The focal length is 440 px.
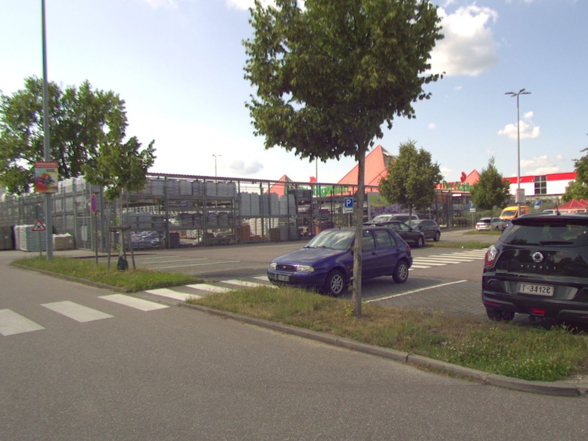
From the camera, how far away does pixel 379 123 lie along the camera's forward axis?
6.08m

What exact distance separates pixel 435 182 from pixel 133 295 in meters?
19.3

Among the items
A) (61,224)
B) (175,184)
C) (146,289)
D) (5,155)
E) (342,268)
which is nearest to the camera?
(342,268)

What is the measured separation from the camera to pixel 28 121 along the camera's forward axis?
6428cm

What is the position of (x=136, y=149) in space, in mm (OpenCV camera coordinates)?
(-4484, -1973, 13025)

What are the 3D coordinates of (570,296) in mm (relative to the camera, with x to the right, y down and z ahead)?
(3213, 858, 4896)

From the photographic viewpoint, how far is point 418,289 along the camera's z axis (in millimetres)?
9526

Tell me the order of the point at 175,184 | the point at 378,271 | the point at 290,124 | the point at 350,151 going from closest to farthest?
1. the point at 290,124
2. the point at 350,151
3. the point at 378,271
4. the point at 175,184

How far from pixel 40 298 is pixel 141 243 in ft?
81.7

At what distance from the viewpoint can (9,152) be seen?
61.7 metres

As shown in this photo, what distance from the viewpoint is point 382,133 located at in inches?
255

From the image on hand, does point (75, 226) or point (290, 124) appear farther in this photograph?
point (75, 226)

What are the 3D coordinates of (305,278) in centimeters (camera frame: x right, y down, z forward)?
(23, 110, 861)

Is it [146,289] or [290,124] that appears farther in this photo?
[146,289]

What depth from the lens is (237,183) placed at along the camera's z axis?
3396 cm

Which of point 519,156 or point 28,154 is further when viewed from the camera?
point 28,154

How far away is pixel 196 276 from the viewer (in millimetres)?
13441

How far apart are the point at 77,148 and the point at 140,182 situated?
5784 centimetres

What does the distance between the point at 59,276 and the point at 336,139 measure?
11050mm

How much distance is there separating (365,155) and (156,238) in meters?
30.8

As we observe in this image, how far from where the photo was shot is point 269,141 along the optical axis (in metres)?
6.55

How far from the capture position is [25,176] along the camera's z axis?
2429 inches

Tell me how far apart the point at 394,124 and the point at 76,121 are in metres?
71.1
